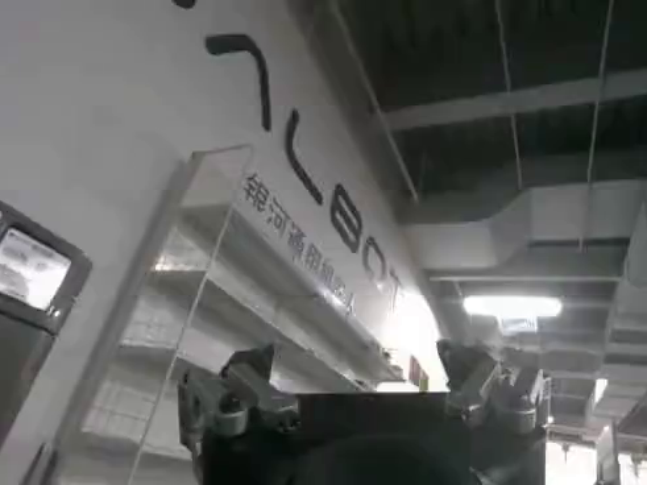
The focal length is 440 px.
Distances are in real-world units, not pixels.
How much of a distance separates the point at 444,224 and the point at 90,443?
405.2 cm

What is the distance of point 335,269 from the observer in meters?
3.57

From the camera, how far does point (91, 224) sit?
5.581ft

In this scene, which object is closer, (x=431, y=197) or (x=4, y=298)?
(x=4, y=298)

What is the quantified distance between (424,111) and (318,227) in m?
1.65

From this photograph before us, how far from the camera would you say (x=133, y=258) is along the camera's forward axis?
1865mm

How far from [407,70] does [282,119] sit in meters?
1.93

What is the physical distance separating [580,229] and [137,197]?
4.86 m

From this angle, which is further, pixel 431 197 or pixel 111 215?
pixel 431 197

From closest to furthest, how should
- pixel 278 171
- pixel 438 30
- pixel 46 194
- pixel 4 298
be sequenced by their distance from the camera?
pixel 4 298 → pixel 46 194 → pixel 278 171 → pixel 438 30

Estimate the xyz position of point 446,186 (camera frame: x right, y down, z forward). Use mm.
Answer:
(1440, -655, 5086)

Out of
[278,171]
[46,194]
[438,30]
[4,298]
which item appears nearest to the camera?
[4,298]

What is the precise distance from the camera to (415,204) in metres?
5.15

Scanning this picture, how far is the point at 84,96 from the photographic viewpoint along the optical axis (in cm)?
168.2

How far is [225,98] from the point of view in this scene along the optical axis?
2.39 metres

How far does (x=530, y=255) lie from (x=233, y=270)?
4.59 m

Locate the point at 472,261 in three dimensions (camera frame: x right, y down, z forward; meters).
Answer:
(1.863, 0.239, 5.385)

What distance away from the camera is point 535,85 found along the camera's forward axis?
11.717 ft

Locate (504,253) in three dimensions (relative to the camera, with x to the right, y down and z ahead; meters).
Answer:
(2.204, 0.137, 5.236)

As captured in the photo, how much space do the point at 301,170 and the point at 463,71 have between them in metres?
1.96

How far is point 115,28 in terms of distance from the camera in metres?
1.80

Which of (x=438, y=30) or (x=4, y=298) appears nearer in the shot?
(x=4, y=298)

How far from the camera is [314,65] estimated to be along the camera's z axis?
3292mm
